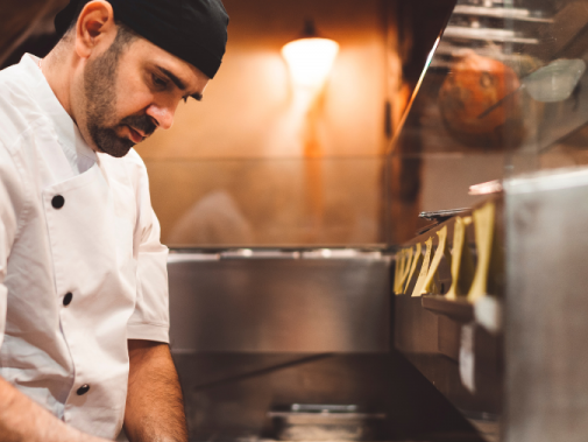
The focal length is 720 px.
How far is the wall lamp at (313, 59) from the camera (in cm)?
268.2
